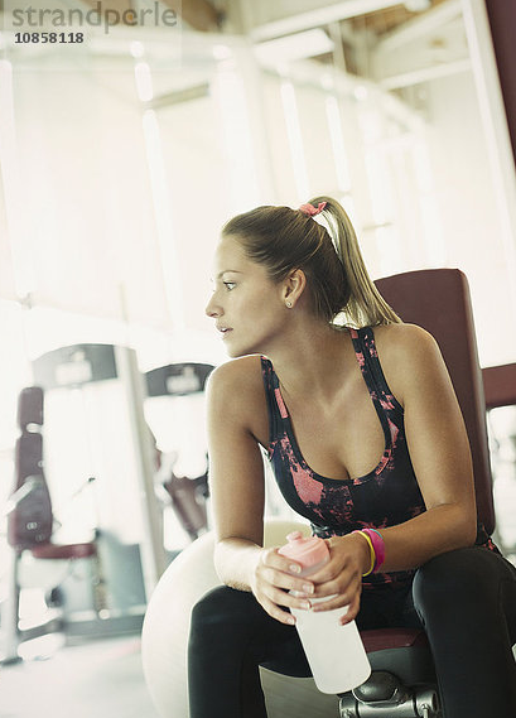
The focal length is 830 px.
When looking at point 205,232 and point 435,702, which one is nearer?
point 435,702

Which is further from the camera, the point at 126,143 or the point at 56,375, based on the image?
the point at 126,143

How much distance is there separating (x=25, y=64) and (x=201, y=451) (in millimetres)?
1851

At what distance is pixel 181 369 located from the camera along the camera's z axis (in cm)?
385

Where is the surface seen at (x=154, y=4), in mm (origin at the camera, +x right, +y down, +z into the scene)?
(-508, -1741, 4094)

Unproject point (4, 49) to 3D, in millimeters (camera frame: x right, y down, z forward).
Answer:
(-985, -1201, 3244)

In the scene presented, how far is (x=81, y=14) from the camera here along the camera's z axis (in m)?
3.54

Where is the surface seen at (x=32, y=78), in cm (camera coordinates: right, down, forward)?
(-91, -113, 336)

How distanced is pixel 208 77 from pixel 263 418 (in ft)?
10.9

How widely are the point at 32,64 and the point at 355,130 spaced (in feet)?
7.59

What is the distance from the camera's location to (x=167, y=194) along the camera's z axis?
163 inches

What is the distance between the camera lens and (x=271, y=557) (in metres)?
1.01

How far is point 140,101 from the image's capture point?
407 cm

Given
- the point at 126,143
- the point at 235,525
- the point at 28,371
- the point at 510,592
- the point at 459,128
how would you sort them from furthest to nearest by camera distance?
1. the point at 459,128
2. the point at 126,143
3. the point at 28,371
4. the point at 235,525
5. the point at 510,592

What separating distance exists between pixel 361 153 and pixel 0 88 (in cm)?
252

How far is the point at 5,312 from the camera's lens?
314cm

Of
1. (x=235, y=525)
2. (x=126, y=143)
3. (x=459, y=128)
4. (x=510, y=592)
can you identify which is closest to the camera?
(x=510, y=592)

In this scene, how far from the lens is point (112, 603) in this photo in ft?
11.0

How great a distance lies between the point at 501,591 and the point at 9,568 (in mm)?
2372

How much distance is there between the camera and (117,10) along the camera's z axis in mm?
3758

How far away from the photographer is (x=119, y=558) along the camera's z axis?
3.43 m

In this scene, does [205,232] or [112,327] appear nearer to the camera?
[112,327]

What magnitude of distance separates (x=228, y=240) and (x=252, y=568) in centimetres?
53
